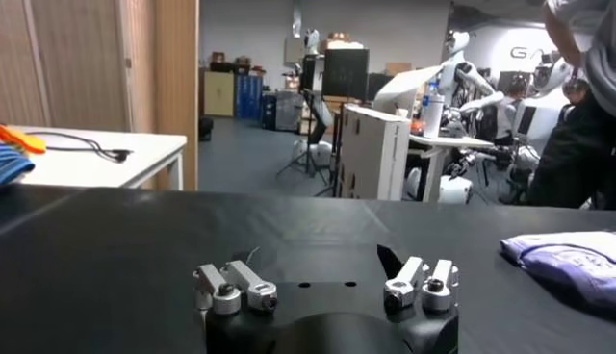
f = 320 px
Range to pixel (250, 20)? Roughly is fine.
Looks like 6.6m.
Which is farther out, pixel (267, 31) or pixel (392, 116)?
Probably pixel (267, 31).
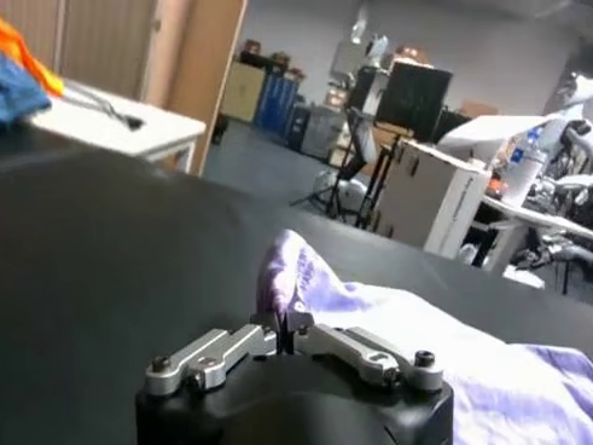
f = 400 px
Range to pixel (80, 155)? Roughly is fine.
Looks like 0.5m.
Which is farther out, pixel (426, 131) or pixel (187, 276)?
Probably pixel (426, 131).
